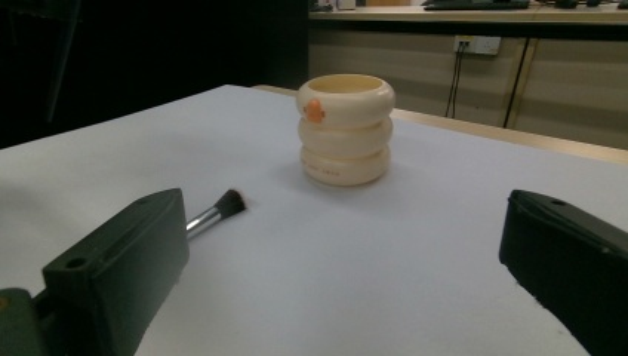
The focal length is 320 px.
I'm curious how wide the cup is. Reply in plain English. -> Measured across, the cup comes to 96 mm.
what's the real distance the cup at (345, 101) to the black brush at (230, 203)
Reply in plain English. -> The cup at (345, 101) and the black brush at (230, 203) are 145 mm apart.
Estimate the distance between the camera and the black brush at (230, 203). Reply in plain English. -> The black brush at (230, 203) is at a depth of 306 mm.
